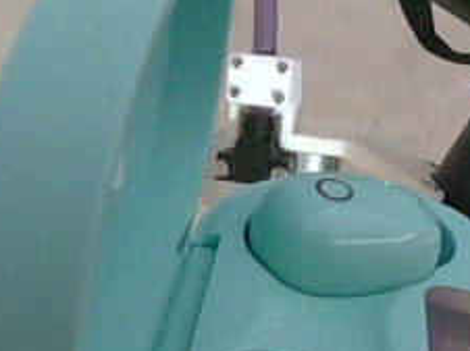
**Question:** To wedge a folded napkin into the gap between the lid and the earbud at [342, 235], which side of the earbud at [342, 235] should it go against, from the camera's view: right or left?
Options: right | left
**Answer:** left

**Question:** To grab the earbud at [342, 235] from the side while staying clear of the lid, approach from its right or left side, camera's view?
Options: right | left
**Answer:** right

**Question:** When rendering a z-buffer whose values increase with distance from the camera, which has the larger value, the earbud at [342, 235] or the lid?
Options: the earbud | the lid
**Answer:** the earbud

